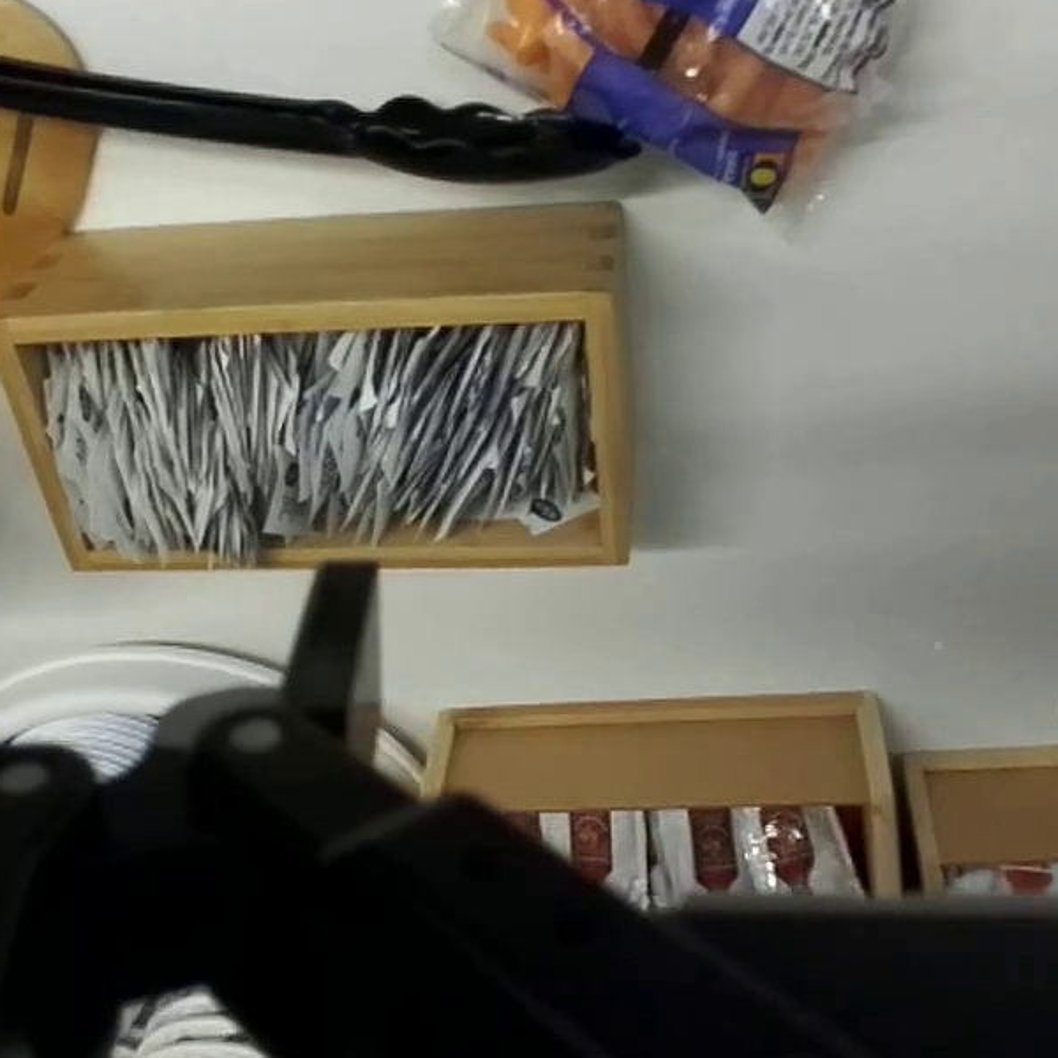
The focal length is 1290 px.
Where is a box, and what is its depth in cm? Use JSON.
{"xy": [676, 753], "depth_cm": 48.0}
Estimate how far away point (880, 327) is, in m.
0.39
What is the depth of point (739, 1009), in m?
0.07
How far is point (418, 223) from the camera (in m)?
0.38
